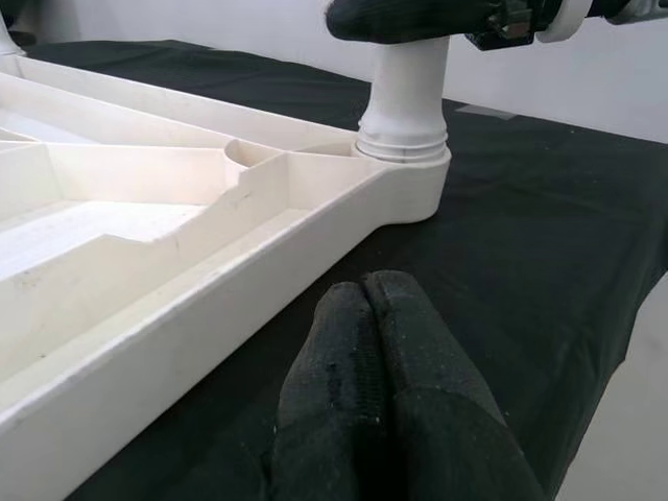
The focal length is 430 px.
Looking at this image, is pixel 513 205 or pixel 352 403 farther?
pixel 513 205

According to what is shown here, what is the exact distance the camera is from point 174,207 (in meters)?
0.260

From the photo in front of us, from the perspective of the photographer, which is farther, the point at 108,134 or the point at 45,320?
the point at 108,134

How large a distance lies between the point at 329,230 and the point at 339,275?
2.9 cm

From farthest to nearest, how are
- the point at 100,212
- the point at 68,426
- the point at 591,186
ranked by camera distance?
the point at 591,186 > the point at 100,212 > the point at 68,426

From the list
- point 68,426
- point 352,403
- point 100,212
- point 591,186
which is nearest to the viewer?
point 352,403

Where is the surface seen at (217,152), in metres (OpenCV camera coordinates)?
(-0.069, -0.056, 0.243)

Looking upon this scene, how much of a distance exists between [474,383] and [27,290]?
5.83 inches

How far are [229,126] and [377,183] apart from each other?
0.437 feet

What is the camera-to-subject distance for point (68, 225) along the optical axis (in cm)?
24.1

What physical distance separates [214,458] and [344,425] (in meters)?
0.093

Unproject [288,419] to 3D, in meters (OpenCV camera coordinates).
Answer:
(-0.007, 0.025, 0.063)

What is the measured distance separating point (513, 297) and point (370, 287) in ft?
0.506

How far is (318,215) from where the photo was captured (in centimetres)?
18.5

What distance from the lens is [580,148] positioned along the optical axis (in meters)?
0.433

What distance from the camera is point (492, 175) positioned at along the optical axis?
0.355 metres

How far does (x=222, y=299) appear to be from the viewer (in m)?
0.150

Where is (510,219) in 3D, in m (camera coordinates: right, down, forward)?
(0.120, -0.021, 0.289)

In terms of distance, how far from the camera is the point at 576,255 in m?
0.257

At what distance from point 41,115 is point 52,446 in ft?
1.115

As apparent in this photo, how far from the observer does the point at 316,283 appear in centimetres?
20.9

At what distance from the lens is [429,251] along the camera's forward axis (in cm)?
24.8

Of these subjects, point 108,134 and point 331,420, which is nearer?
point 331,420
